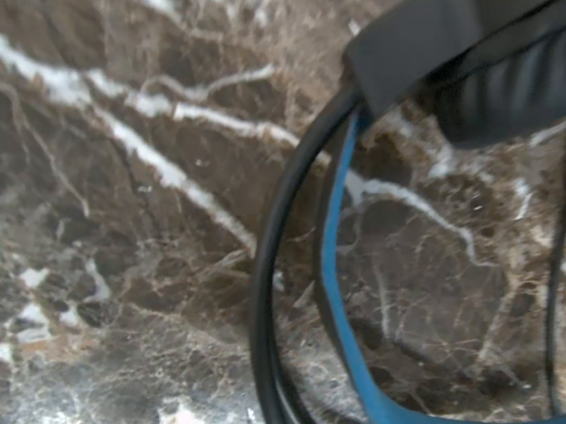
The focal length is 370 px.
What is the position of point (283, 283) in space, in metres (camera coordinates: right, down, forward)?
(0.001, 0.026, 0.141)

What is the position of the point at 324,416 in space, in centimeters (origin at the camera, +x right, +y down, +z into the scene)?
(1.6, 7.6, 14.0)

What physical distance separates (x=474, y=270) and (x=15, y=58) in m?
0.178

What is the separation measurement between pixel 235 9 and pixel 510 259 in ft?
0.485

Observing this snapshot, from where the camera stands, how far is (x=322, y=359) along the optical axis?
5.55 inches

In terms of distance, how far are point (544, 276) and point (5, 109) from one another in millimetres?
215

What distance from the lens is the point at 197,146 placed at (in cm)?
14.1

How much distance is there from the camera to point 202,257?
0.456 feet

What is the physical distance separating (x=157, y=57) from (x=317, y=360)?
11.6 centimetres

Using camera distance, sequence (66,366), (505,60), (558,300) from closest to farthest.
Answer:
(505,60)
(66,366)
(558,300)

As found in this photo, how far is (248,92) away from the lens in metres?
0.143

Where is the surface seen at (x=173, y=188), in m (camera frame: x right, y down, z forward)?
(-0.036, -0.007, 0.139)

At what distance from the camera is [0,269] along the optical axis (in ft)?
0.437

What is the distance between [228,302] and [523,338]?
13.4 centimetres

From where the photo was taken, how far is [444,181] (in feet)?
0.493

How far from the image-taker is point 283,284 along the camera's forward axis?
0.464 feet

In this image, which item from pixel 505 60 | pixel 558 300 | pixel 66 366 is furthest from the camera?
pixel 558 300

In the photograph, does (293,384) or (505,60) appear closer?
(505,60)

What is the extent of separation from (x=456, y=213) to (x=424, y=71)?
72 millimetres

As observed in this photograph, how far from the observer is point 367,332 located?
144mm

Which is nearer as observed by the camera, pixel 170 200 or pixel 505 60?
pixel 505 60

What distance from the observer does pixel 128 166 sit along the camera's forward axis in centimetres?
13.8
